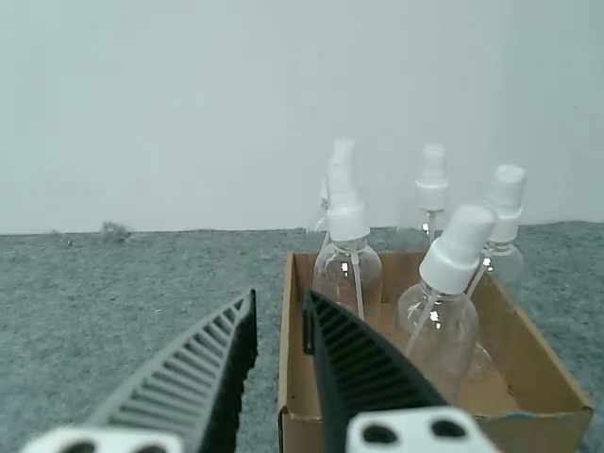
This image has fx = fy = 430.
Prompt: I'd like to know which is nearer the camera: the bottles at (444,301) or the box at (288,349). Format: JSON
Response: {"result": "bottles"}

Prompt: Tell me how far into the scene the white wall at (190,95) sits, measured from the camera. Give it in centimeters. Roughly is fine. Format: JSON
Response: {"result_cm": 46}

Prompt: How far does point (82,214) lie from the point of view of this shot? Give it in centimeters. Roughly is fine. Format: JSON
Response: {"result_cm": 53}

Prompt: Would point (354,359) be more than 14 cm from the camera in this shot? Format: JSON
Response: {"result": false}

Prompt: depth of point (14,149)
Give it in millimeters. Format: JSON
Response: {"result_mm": 490}

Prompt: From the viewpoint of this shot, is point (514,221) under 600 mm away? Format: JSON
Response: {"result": true}

